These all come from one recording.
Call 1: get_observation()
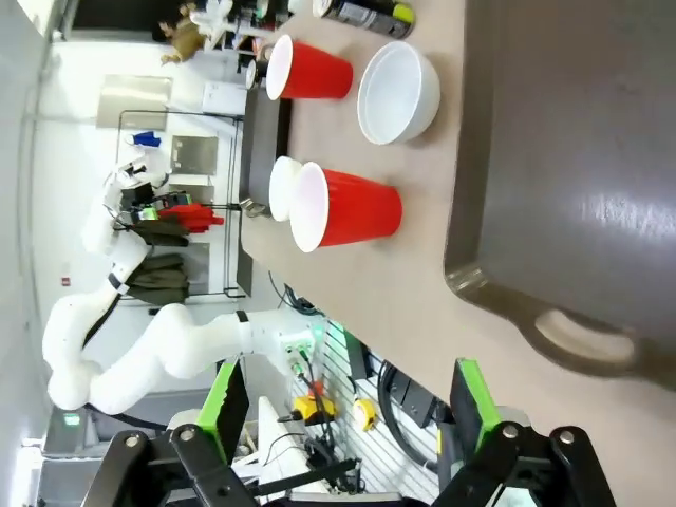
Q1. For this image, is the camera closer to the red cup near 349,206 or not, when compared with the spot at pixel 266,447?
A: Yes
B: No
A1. A

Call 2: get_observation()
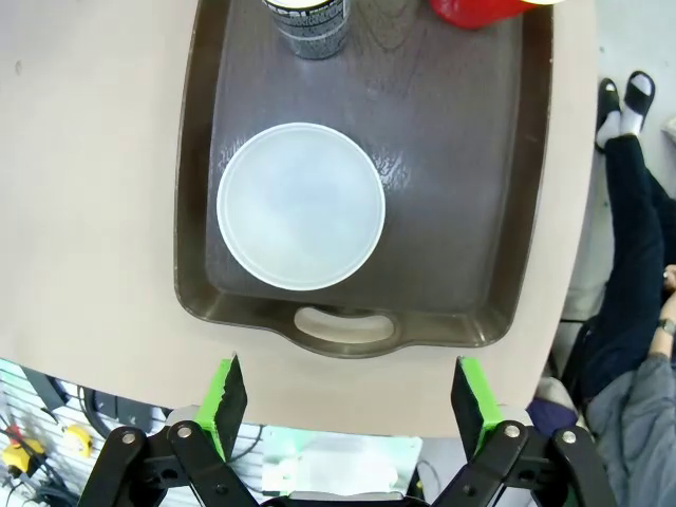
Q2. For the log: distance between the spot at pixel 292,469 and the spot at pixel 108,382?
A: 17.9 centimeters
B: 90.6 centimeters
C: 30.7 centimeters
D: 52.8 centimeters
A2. C

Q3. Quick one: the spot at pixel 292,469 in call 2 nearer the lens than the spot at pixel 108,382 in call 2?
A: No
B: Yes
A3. A

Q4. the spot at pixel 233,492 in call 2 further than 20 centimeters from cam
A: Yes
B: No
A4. B

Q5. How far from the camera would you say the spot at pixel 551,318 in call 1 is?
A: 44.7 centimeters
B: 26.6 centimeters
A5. B

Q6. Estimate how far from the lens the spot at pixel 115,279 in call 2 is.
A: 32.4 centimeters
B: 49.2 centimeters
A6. A

